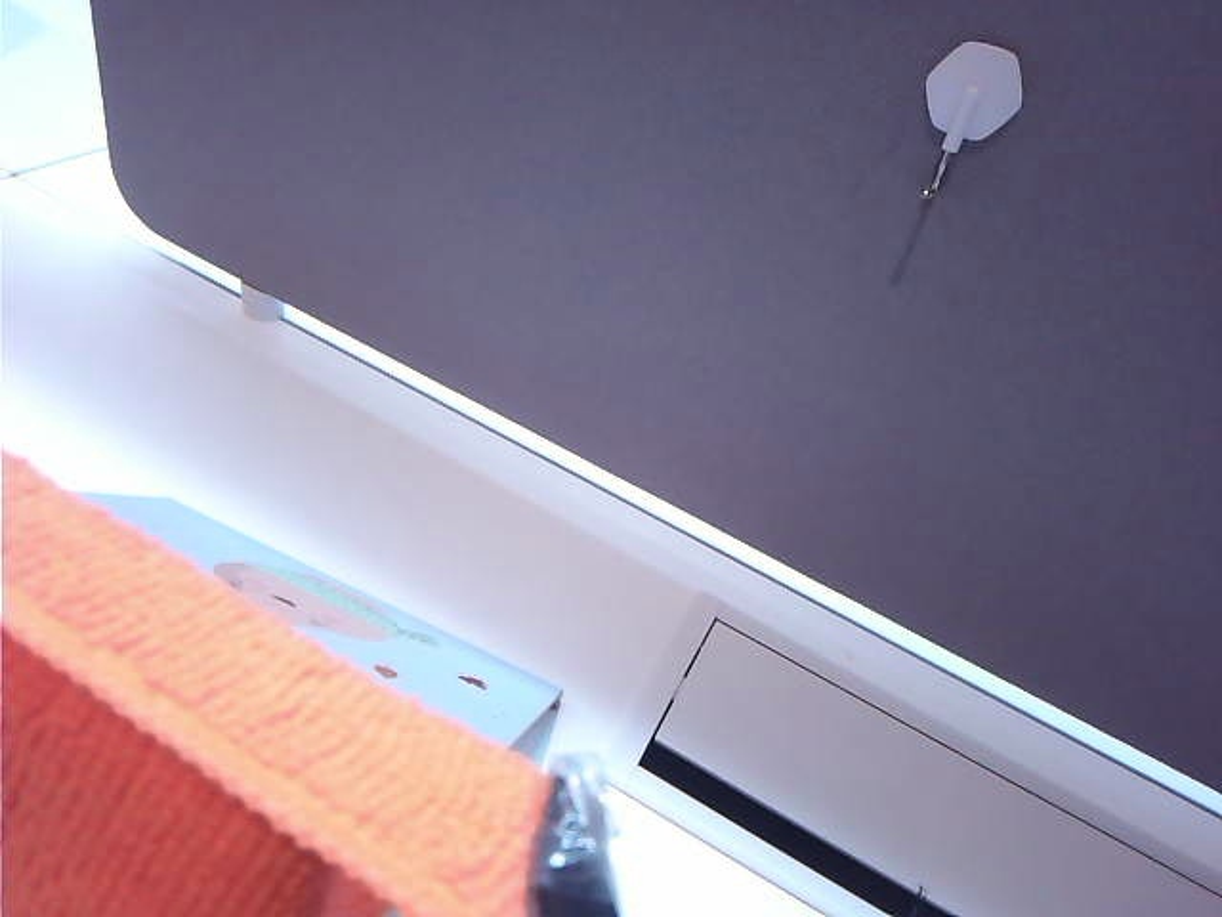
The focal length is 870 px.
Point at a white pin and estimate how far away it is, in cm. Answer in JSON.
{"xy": [972, 92], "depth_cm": 29.0}
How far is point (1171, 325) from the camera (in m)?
0.301
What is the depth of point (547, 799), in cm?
8.9
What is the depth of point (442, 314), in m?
0.445
